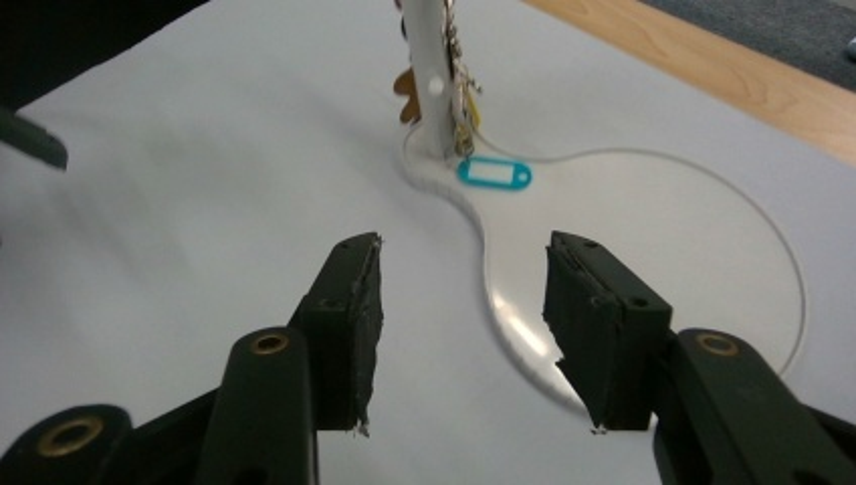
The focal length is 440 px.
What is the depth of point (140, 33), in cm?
44.5
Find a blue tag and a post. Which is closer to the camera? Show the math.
Blue tag: at (493, 174), depth ≈ 28.9 cm
Post: at (431, 77), depth ≈ 24.1 cm
Depths: 24.1 < 28.9
Closer to the camera: post
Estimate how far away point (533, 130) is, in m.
0.317
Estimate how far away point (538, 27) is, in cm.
37.0
